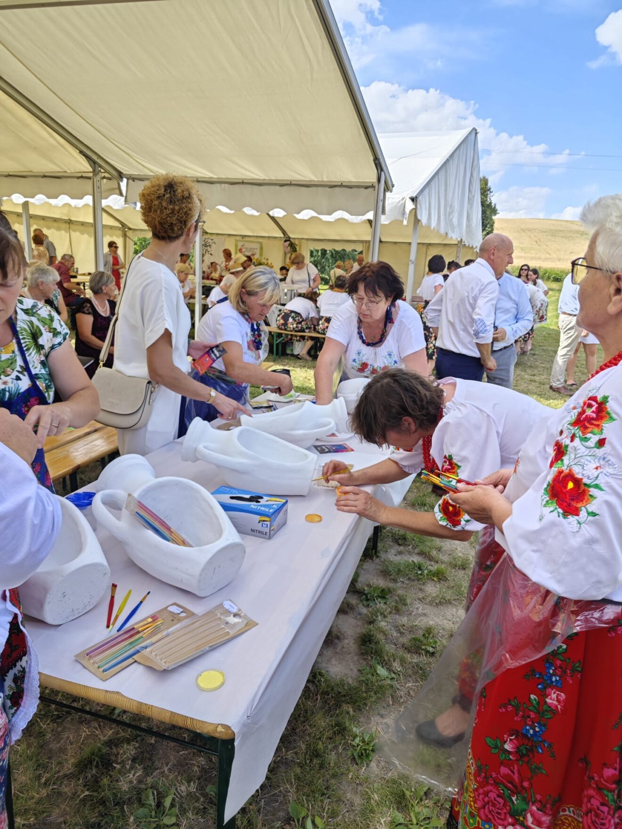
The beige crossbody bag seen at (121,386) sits 2.4 m from the camera.
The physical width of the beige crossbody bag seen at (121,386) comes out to 0.2 m.
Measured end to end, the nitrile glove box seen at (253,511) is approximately 0.2 m.
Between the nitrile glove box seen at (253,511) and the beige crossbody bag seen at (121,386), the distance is 0.9 m.
